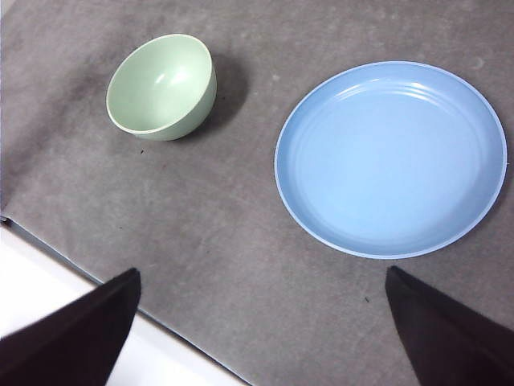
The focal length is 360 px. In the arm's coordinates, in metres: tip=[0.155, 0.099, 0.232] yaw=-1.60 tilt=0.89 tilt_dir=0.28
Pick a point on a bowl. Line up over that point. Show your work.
Bowl: pixel (161, 84)
Where the gripper would land: (351, 336)
Gap right in the picture: about -0.205 m
Gap up in the picture: about 0.304 m
Picture right, in the arm's axes = (cos(yaw), sin(yaw)) = (cos(-1.60), sin(-1.60)) = (-0.029, -1.000)
Picture up, in the arm's axes = (-sin(yaw), cos(yaw)) = (1.000, -0.029)
Move = gap right * picture right + gap up * picture up = -0.205 * (-0.029, -1.000) + 0.304 * (1.000, -0.029) = (0.310, 0.196) m
New position = tip + move = (0.155, 0.099) + (0.310, 0.196) = (0.465, 0.295) m
Length of the move = sqrt(0.310^2 + 0.196^2) = 0.367 m
Lined up to begin with (within 0.02 m)? 0.367 >= 0.02, so no
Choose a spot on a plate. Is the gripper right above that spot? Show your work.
Plate: pixel (390, 158)
Where the gripper would land: (351, 336)
Gap right in the picture: about 0.053 m
Gap up in the picture: about 0.158 m
Picture right, in the arm's axes = (cos(yaw), sin(yaw)) = (cos(-1.60), sin(-1.60)) = (-0.029, -1.000)
Picture up, in the arm's axes = (-sin(yaw), cos(yaw)) = (1.000, -0.029)
Move = gap right * picture right + gap up * picture up = 0.053 * (-0.029, -1.000) + 0.158 * (1.000, -0.029) = (0.156, -0.058) m
New position = tip + move = (0.155, 0.099) + (0.156, -0.058) = (0.311, 0.041) m
Length of the move = sqrt(0.156^2 + (-0.058)^2) = 0.166 m
Lined up (within 0.02 m)? 0.166 >= 0.02, so no
